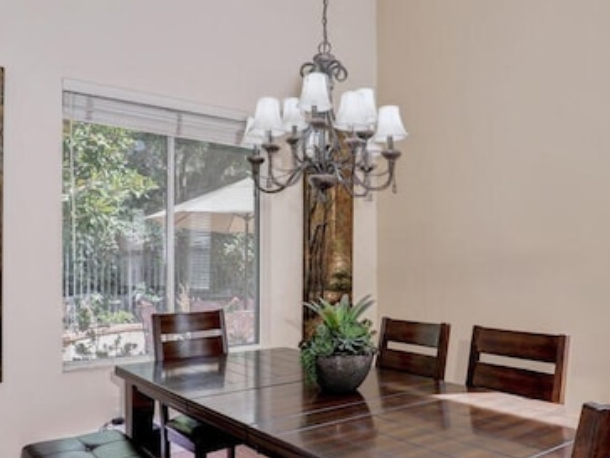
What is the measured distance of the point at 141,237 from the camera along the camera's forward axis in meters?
3.90

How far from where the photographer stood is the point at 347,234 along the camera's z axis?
472 cm

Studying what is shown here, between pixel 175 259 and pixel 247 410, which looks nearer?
pixel 247 410

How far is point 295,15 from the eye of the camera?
4.59m

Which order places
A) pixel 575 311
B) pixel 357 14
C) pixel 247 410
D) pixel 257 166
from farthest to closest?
pixel 357 14 → pixel 575 311 → pixel 257 166 → pixel 247 410

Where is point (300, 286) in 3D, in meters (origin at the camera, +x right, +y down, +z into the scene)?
(-0.03, 0.46, 4.52)

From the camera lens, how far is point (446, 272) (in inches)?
167

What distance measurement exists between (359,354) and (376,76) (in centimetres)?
341

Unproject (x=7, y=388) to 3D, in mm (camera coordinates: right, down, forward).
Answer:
(-1670, 904, 3262)

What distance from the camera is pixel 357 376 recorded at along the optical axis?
2.12m

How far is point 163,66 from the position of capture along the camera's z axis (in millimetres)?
3936

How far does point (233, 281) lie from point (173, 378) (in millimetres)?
1859

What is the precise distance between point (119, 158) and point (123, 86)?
0.45 m

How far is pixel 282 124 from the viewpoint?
2.65m

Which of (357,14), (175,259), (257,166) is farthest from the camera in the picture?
(357,14)

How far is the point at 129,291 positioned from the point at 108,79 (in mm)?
1346

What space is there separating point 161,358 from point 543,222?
2471 millimetres

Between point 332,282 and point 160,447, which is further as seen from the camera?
point 332,282

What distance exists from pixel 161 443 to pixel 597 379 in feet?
8.19

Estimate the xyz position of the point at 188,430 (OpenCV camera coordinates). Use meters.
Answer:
(-0.56, 0.98, 2.74)

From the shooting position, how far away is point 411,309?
14.8 feet

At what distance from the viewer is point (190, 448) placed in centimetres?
270

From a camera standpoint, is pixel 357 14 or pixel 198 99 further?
pixel 357 14
